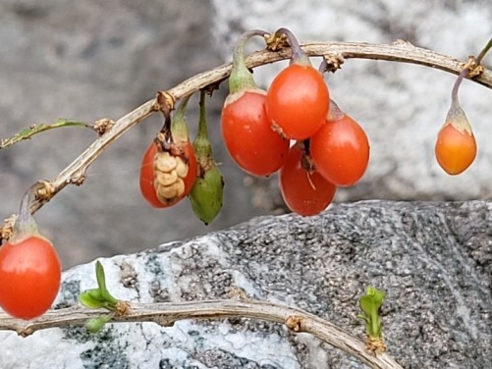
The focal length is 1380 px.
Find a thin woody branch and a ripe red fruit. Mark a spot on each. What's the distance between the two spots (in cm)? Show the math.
Thin woody branch: pixel (330, 52), depth ≈ 23.4 cm
Ripe red fruit: pixel (251, 133), depth ≈ 22.3 cm
Offset across the image ≈ 1.9 cm
Depth offset = 23.4 - 22.3 = 1.1 cm
Distance = √(offset across the image² + depth offset²) = √(1.9² + 1.1²) = 2.2 cm
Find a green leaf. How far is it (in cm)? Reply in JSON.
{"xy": [372, 311], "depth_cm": 23.9}
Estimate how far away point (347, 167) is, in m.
0.226
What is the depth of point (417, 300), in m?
0.297
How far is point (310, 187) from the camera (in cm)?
23.7
